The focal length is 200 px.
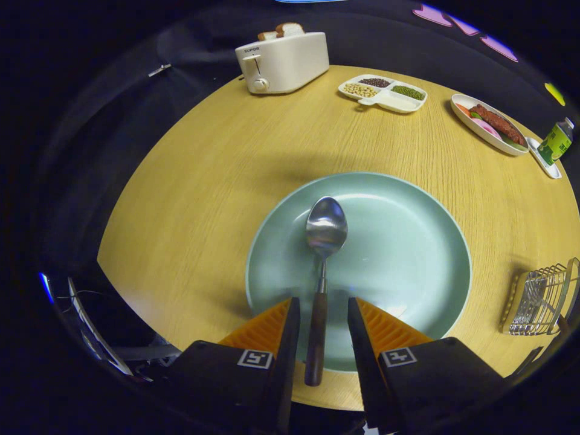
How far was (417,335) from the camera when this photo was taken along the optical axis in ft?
0.229

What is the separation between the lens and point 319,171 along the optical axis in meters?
0.226

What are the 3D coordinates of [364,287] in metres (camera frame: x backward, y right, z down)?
(-0.151, 0.062, 0.070)

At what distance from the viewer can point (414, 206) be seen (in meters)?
0.167

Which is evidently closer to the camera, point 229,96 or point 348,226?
point 348,226

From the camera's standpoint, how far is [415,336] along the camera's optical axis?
70 mm

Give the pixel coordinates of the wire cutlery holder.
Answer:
[540,299]

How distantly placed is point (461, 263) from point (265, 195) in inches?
8.64

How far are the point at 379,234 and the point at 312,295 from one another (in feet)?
0.289

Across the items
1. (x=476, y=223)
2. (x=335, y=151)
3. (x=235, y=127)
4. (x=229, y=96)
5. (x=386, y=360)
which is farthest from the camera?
(x=229, y=96)

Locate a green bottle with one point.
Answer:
(557,142)

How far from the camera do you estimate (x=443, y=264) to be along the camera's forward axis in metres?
0.136

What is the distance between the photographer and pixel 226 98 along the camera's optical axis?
1.318 feet

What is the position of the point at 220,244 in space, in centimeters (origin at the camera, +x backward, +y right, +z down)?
(-21.1, -7.9, 3.4)

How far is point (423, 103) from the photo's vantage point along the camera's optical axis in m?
0.236

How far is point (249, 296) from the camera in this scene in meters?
0.148

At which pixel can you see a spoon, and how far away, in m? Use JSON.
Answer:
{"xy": [324, 252], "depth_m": 0.163}

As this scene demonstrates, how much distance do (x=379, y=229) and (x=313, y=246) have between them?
6.5cm

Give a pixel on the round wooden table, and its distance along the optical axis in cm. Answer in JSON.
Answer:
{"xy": [205, 199], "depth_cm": 24.7}

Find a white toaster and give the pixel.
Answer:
(282, 62)

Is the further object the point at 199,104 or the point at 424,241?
the point at 199,104

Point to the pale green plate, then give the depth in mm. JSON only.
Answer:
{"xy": [410, 241], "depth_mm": 158}

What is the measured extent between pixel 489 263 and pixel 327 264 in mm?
182
